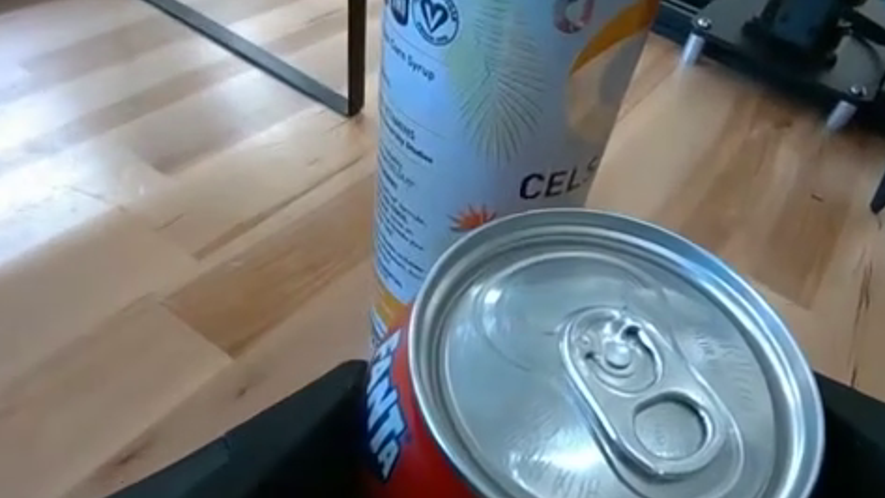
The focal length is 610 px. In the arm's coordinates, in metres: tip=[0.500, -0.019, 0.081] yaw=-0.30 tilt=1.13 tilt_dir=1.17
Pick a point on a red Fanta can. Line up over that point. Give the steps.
Red Fanta can: pixel (592, 414)
Spot straight below the gripper: (558, 391)
Error right in the picture: about -0.003 m
Error up in the picture: about -0.020 m
Picture right, in the arm's axes = (cos(yaw), sin(yaw)) = (cos(-0.30), sin(-0.30)) = (0.955, -0.296)
Picture up, in the arm's axes = (-sin(yaw), cos(yaw)) = (0.296, 0.955)
Move = error right * picture right + error up * picture up = -0.003 * (0.955, -0.296) + (-0.020) * (0.296, 0.955) = (-0.009, -0.018) m
Target = tip + move = (0.500, -0.019) + (-0.009, -0.018) = (0.491, -0.037) m
Distance to move = sqrt((-0.009)^2 + (-0.018)^2) = 0.02012 m
Already lined up (within 0.02 m)? 0.02012 >= 0.02, so no
